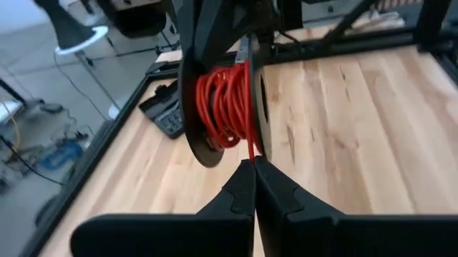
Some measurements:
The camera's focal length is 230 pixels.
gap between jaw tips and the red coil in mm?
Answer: about 23 mm
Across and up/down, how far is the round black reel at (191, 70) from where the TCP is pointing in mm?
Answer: left: 31 mm, up: 44 mm
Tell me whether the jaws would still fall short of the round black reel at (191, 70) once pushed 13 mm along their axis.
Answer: yes
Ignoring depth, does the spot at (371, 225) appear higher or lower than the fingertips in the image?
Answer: lower
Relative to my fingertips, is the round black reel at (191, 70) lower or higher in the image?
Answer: higher
